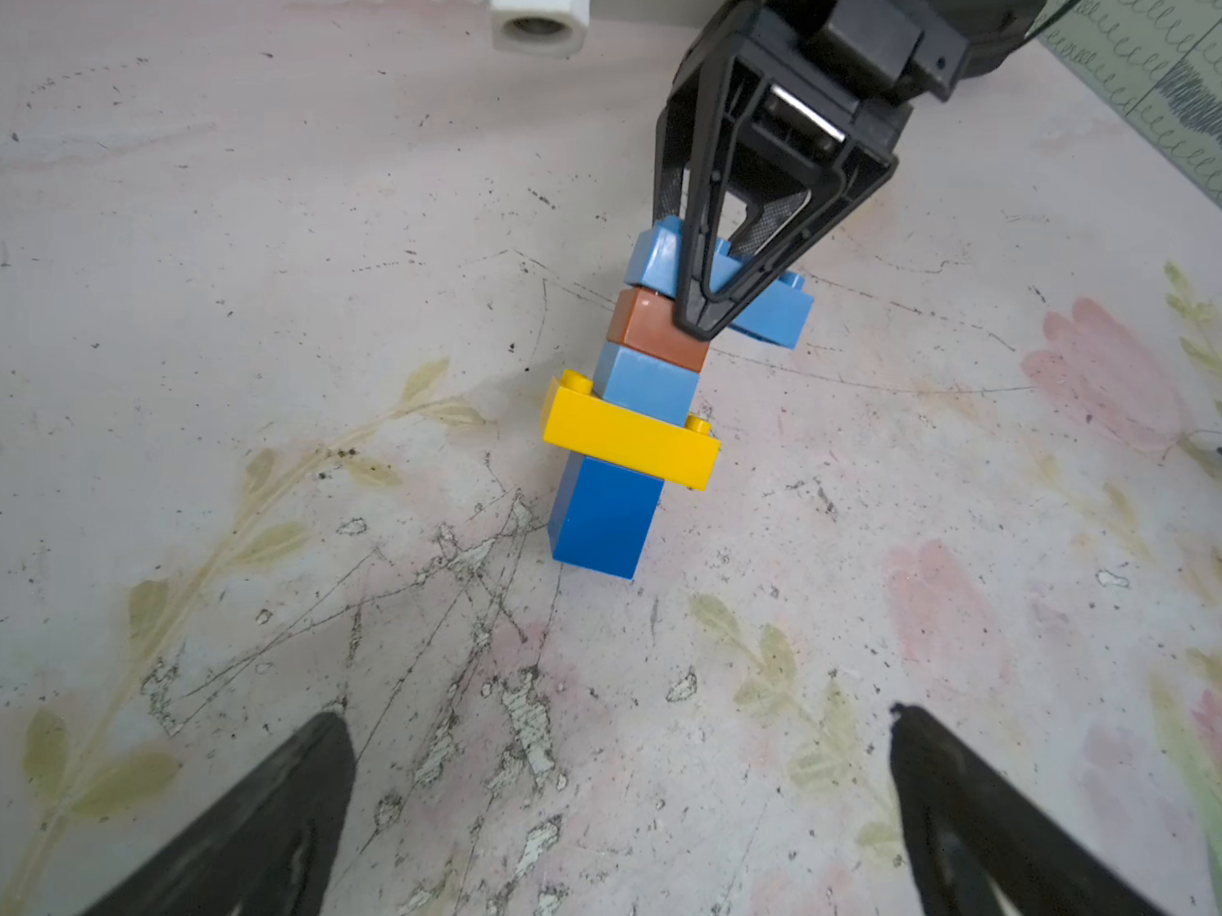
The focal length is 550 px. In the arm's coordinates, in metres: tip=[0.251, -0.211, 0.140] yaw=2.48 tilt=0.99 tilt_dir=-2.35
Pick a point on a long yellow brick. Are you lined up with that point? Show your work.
Long yellow brick: pixel (632, 437)
Going straight down, the gripper lands at: (562, 753)
Gap right in the picture ≈ 0.016 m
Gap up in the picture ≈ 0.091 m
Picture right, in the arm's axes = (cos(yaw), sin(yaw)) = (cos(2.48), sin(2.48)) = (-0.789, 0.614)
Picture up, in the arm's axes = (-sin(yaw), cos(yaw)) = (-0.614, -0.789)
Move = gap right * picture right + gap up * picture up = 0.016 * (-0.789, 0.614) + 0.091 * (-0.614, -0.789) = (-0.068, -0.062) m
New position = tip + move = (0.251, -0.211) + (-0.068, -0.062) = (0.183, -0.273) m
Length of the move = sqrt((-0.068)^2 + (-0.062)^2) = 0.092 m
Lined up (within 0.02 m)? 0.092 >= 0.02, so no
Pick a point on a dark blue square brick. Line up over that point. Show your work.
Dark blue square brick: pixel (601, 514)
Going straight down, the gripper lands at: (562, 753)
Gap right in the picture ≈ 0.008 m
Gap up in the picture ≈ 0.071 m
Picture right, in the arm's axes = (cos(yaw), sin(yaw)) = (cos(2.48), sin(2.48)) = (-0.789, 0.614)
Picture up, in the arm's axes = (-sin(yaw), cos(yaw)) = (-0.614, -0.789)
Move = gap right * picture right + gap up * picture up = 0.008 * (-0.789, 0.614) + 0.071 * (-0.614, -0.789) = (-0.050, -0.051) m
New position = tip + move = (0.251, -0.211) + (-0.050, -0.051) = (0.201, -0.262) m
Length of the move = sqrt((-0.050)^2 + (-0.051)^2) = 0.071 m
Lined up before moving (within 0.02 m)? 0.071 >= 0.02, so no
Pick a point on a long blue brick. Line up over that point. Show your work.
Long blue brick: pixel (769, 309)
Going straight down, the gripper lands at: (562, 753)
Gap right in the picture ≈ 0.061 m
Gap up in the picture ≈ 0.130 m
Picture right, in the arm's axes = (cos(yaw), sin(yaw)) = (cos(2.48), sin(2.48)) = (-0.789, 0.614)
Picture up, in the arm's axes = (-sin(yaw), cos(yaw)) = (-0.614, -0.789)
Move = gap right * picture right + gap up * picture up = 0.061 * (-0.789, 0.614) + 0.130 * (-0.614, -0.789) = (-0.128, -0.065) m
New position = tip + move = (0.251, -0.211) + (-0.128, -0.065) = (0.123, -0.276) m
Length of the move = sqrt((-0.128)^2 + (-0.065)^2) = 0.144 m
Lined up before moving (within 0.02 m)? 0.144 >= 0.02, so no
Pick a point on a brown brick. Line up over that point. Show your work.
Brown brick: pixel (653, 326)
Going straight down, the gripper lands at: (562, 753)
Gap right in the picture ≈ 0.018 m
Gap up in the picture ≈ 0.120 m
Picture right, in the arm's axes = (cos(yaw), sin(yaw)) = (cos(2.48), sin(2.48)) = (-0.789, 0.614)
Picture up, in the arm's axes = (-sin(yaw), cos(yaw)) = (-0.614, -0.789)
Move = gap right * picture right + gap up * picture up = 0.018 * (-0.789, 0.614) + 0.120 * (-0.614, -0.789) = (-0.088, -0.084) m
New position = tip + move = (0.251, -0.211) + (-0.088, -0.084) = (0.163, -0.295) m
Length of the move = sqrt((-0.088)^2 + (-0.084)^2) = 0.122 m
Lined up before moving (within 0.02 m)? 0.122 >= 0.02, so no
